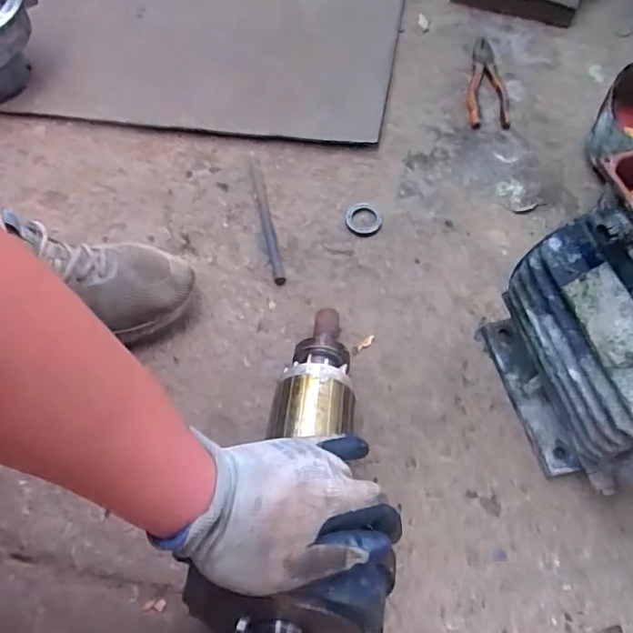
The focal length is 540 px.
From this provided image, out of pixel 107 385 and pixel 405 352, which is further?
pixel 405 352

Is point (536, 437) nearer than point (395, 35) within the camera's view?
Yes

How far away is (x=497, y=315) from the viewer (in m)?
0.638

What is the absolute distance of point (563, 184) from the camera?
2.372ft

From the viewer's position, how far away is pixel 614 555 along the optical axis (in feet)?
1.654

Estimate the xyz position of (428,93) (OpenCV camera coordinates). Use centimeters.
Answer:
(16.6, -32.9, 79.5)

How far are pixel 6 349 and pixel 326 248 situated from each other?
51.9 cm

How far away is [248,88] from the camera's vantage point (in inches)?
37.79

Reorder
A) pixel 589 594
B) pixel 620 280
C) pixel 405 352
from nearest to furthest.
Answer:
pixel 620 280, pixel 589 594, pixel 405 352

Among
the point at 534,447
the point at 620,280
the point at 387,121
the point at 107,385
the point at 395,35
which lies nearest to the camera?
the point at 107,385

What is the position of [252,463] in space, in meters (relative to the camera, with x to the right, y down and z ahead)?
(-0.043, 0.098, 0.360)

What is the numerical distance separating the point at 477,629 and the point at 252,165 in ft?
1.995

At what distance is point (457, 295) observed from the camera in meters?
0.650

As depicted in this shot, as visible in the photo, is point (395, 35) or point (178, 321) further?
point (395, 35)

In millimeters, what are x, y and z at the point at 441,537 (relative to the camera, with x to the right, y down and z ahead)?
(119, 210, 513)

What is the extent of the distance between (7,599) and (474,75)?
0.876m

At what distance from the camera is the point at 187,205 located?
0.733m

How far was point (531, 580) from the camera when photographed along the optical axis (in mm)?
499

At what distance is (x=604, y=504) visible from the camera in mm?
527

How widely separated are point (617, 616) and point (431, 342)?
308 mm

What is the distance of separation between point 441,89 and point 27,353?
2.465ft

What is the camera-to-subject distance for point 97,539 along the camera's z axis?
1.710 ft

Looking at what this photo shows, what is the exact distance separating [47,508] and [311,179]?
0.504 meters
